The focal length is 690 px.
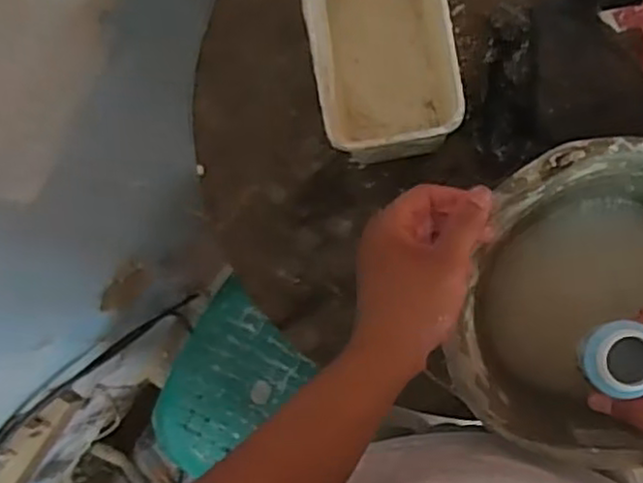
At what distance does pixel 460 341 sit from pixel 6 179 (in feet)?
1.529

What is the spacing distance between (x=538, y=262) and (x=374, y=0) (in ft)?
0.953

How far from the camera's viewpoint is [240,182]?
0.690 metres

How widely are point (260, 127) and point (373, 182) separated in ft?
0.392

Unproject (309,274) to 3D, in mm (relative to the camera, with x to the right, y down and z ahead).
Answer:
(-8, 35, 682)

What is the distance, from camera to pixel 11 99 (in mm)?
656

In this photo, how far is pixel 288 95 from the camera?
2.278 feet

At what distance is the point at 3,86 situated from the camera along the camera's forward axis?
63.9cm

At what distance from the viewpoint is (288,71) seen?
0.699 metres

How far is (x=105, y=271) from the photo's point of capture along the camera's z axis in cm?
101.1

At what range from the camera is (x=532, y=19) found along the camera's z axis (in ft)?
2.014

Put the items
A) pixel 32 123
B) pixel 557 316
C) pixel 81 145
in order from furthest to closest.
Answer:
pixel 81 145
pixel 32 123
pixel 557 316

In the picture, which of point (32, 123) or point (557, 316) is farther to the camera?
point (32, 123)

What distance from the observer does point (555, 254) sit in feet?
1.922

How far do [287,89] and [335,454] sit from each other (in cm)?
41.1

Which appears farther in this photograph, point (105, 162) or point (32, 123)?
point (105, 162)

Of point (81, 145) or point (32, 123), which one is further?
point (81, 145)

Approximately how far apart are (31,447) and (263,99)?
0.690m

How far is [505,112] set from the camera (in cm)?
63.3

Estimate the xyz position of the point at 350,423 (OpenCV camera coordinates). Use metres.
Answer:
(0.018, 0.107, 0.391)

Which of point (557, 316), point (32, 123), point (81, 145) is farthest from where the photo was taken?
point (81, 145)

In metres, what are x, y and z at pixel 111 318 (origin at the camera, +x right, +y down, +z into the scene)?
(-0.324, 0.128, 1.128)

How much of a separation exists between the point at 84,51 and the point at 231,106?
0.476 feet
